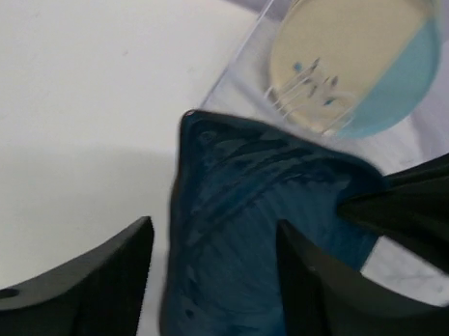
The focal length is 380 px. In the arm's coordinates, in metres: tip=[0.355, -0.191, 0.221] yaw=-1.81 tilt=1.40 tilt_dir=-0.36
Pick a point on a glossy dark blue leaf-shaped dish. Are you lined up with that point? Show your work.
Glossy dark blue leaf-shaped dish: pixel (249, 177)
Going straight down, the gripper lands at: (77, 300)
Error right in the image ~ 0.029 m
Error up in the image ~ 0.037 m
Image right, in the arm's axes = (cos(yaw), sin(yaw)) = (cos(-1.81), sin(-1.81)) = (-0.237, -0.972)
Image up, in the arm's axes = (-sin(yaw), cos(yaw)) = (0.972, -0.237)
Move = error right * image right + error up * image up = 0.029 * (-0.237, -0.972) + 0.037 * (0.972, -0.237) = (0.029, -0.037) m
Target = tip + move = (0.355, -0.191) + (0.029, -0.037) = (0.384, -0.228) m
Distance to move = sqrt(0.029**2 + (-0.037)**2) = 0.047 m
Lined up (within 0.02 m)? 0.047 >= 0.02, so no
